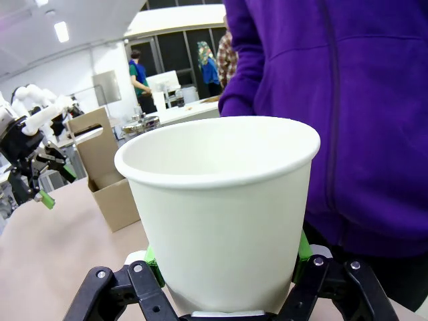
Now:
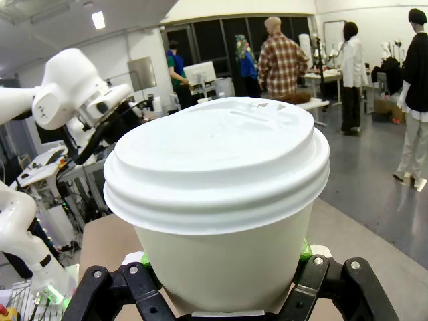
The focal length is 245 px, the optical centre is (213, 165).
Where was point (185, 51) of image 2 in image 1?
[149, 64]
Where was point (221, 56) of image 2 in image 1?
[186, 68]
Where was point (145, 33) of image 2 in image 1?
[109, 46]
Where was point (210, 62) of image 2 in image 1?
[174, 71]
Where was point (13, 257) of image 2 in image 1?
out of view
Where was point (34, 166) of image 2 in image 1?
out of view
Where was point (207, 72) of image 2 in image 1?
[170, 81]
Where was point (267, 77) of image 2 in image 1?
[227, 72]
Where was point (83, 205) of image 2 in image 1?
hidden
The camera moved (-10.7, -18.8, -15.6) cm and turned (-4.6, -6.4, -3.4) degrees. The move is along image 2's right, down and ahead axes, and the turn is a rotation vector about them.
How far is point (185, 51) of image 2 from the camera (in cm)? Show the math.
Same point in image 1: (149, 64)
Lens distortion: too large to triangulate
Depth by eye: about 575.1 cm
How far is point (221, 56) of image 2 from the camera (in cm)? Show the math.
Same point in image 1: (186, 68)
Lens distortion: too large to triangulate
Depth by eye: about 605.6 cm
